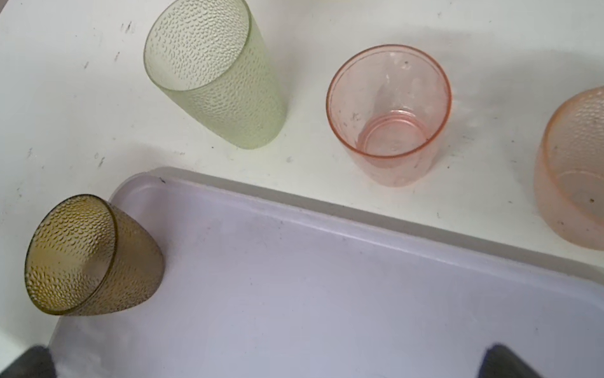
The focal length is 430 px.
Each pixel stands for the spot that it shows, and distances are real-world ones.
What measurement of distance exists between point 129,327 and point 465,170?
0.276 metres

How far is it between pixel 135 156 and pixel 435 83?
274mm

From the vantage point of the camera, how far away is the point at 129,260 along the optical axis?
286 mm

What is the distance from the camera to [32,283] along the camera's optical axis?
283 millimetres

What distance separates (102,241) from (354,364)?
210 millimetres

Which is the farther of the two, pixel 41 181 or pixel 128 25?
pixel 128 25

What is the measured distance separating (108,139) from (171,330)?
18.8 cm

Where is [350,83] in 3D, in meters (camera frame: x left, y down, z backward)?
(-0.032, -0.068, -0.287)

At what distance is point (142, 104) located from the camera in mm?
411

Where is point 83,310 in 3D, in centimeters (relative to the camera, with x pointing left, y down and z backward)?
(13.9, 7.0, -27.2)

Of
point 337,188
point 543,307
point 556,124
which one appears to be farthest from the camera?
point 337,188

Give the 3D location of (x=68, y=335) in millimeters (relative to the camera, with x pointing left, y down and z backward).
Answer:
(191, 109, -352)

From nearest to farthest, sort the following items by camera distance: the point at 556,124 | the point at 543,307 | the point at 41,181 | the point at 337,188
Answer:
the point at 556,124 → the point at 543,307 → the point at 337,188 → the point at 41,181

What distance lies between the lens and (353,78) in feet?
0.938

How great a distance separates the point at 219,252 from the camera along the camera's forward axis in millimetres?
341

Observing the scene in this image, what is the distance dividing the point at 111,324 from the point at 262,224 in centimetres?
14.2

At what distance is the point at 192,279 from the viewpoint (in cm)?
34.0

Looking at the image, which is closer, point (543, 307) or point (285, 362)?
point (543, 307)

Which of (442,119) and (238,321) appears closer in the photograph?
(442,119)

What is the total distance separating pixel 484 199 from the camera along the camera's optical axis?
0.308 metres

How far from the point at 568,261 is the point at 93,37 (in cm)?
48.5

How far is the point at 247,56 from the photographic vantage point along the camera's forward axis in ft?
0.852

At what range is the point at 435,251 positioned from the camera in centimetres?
30.1
